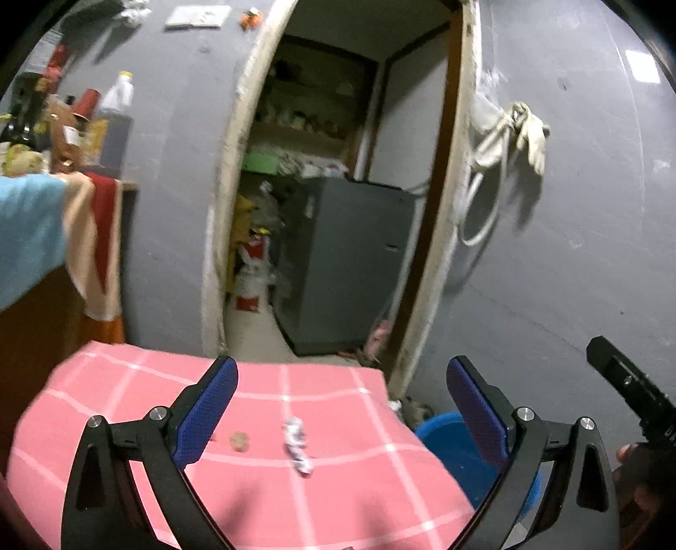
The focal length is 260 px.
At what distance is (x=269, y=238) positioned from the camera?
1598 mm

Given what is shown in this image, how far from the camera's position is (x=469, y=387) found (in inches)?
3.39

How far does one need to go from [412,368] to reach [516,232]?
2.143 ft

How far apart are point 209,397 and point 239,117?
65.0 centimetres

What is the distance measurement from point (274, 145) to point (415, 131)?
0.995 m

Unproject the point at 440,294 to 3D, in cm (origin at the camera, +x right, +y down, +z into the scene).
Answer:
(36.8, 3.3, 89.7)

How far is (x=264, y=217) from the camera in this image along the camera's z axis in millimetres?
1560

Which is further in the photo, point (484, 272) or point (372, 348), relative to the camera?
point (372, 348)

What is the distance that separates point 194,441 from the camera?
6.4cm

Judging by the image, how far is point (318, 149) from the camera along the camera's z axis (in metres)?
1.775

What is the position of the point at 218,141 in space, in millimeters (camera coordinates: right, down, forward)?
(-290, -344, 500)

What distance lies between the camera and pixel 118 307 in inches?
15.66

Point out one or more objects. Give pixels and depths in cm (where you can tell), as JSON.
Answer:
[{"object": "open doorway", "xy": [338, 212], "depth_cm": 103.9}, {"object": "grey fridge", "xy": [351, 267], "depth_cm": 115.4}, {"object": "grey wall", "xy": [571, 254]}, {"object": "crumpled white wrapper", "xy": [297, 444], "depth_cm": 22.1}, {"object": "small brown scrap", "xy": [239, 441], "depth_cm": 22.2}, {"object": "pink checked cloth", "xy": [141, 391], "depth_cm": 22.3}]

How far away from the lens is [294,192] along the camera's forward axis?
1322 millimetres

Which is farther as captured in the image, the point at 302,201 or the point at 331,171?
the point at 331,171

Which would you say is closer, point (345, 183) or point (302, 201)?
point (345, 183)

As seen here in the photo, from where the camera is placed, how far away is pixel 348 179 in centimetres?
100.7

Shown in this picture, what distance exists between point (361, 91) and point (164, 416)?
89.74 inches
